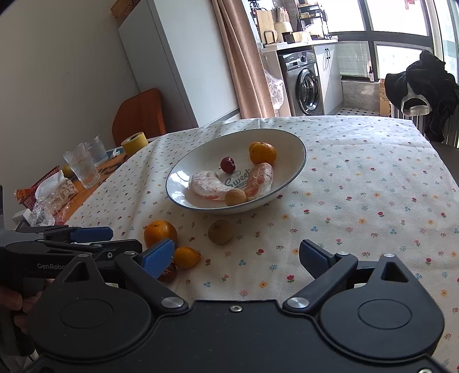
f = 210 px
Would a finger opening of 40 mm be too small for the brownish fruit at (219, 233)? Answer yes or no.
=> No.
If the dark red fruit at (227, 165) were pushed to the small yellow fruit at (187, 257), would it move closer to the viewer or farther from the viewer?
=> Closer.
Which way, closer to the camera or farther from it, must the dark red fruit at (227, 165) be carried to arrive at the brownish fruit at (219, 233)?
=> Closer.
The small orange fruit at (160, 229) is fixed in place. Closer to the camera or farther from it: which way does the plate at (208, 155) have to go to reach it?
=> Closer.
